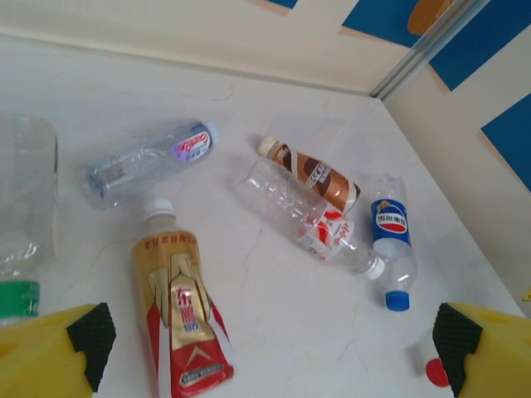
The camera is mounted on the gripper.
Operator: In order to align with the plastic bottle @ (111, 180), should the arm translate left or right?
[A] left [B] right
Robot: [A]
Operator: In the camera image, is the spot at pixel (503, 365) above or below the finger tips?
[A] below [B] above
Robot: [A]
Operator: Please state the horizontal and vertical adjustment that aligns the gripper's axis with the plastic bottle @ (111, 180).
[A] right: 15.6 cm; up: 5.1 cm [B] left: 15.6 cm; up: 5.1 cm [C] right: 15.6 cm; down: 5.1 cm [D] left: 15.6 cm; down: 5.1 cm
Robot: [D]
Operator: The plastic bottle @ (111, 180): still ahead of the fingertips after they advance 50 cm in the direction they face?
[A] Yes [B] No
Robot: [B]
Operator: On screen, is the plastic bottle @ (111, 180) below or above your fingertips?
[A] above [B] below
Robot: [A]
